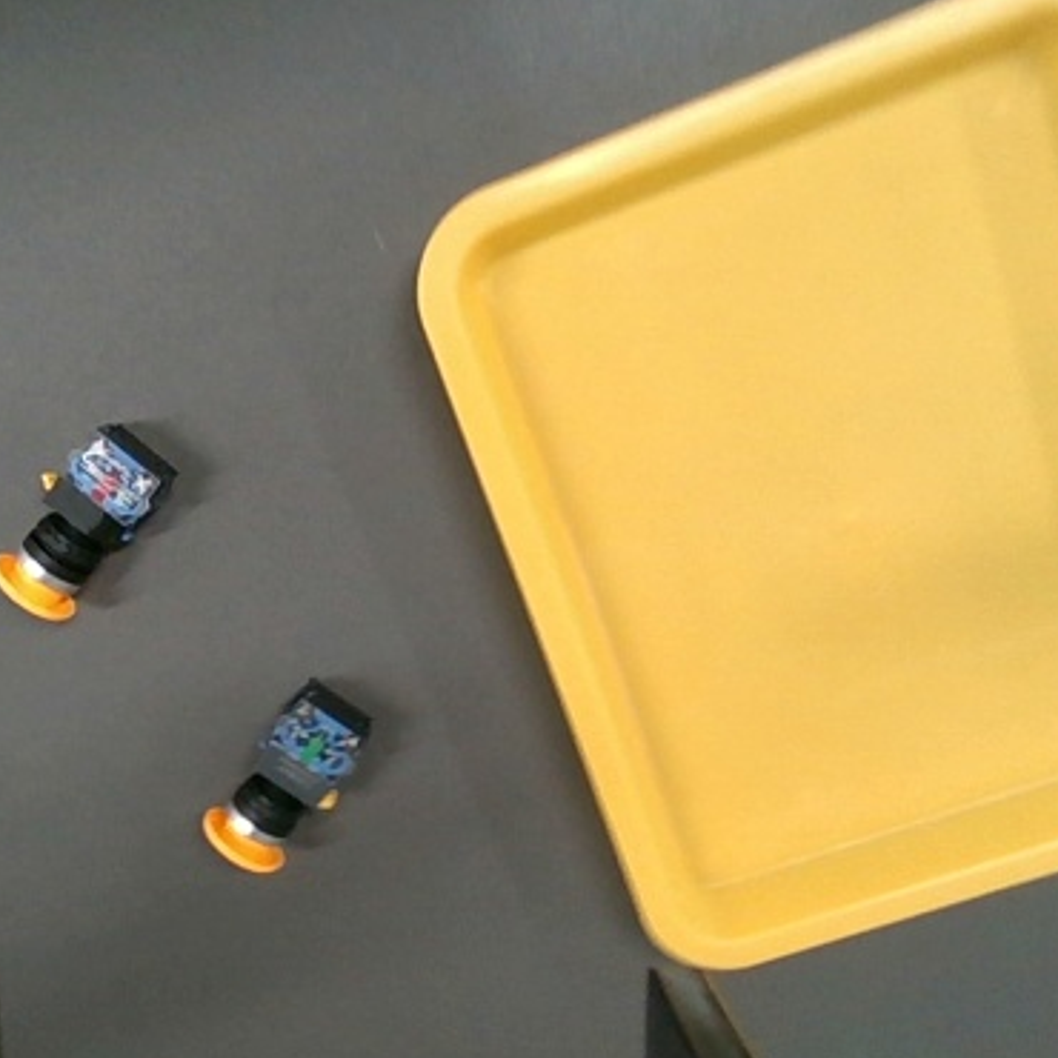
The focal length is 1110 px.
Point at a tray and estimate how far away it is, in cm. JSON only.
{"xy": [853, 473], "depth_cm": 43.8}
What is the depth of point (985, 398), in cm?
42.9
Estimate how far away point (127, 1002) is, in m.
0.53
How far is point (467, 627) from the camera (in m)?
0.47
